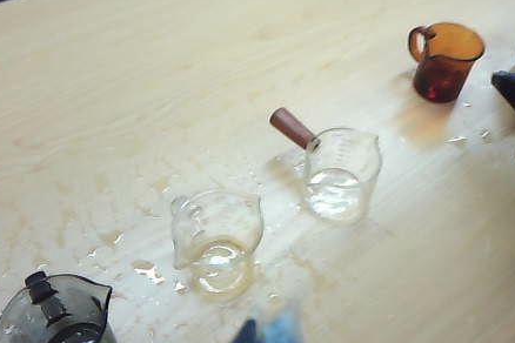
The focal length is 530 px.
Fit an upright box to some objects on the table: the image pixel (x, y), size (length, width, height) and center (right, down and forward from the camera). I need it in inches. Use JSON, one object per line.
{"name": "gray glass measuring cup", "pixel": [342, 166], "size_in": [3.8, 3.6, 1.7], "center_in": [2.9, -0.6, 17.8]}

